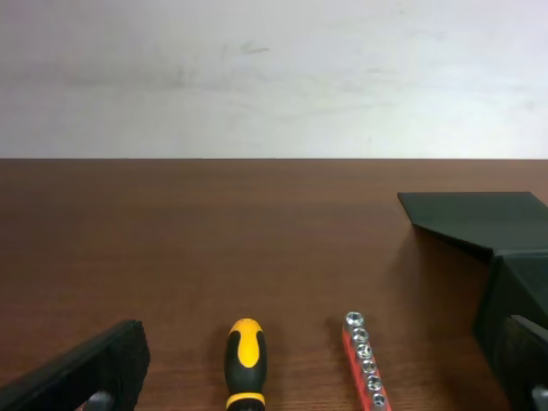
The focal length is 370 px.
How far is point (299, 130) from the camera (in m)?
0.614
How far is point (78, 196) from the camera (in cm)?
49.5
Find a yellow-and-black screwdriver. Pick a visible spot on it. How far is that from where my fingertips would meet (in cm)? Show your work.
Where the fingertips would meet: pixel (322, 337), depth ≈ 9.5 cm
Yellow-and-black screwdriver: pixel (247, 365), depth ≈ 25.4 cm
Forward = object depth - fingertip depth = 25.4 - 9.5 = 15.9 cm
Right of the fingertips ≈ -5.4 cm
Down from the fingertips ≈ 7.6 cm
Total distance = √(forward² + right² + down²) = √(15.9² + (-5.4)² + 7.6²) = 18.4 cm
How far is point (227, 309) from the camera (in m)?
0.337
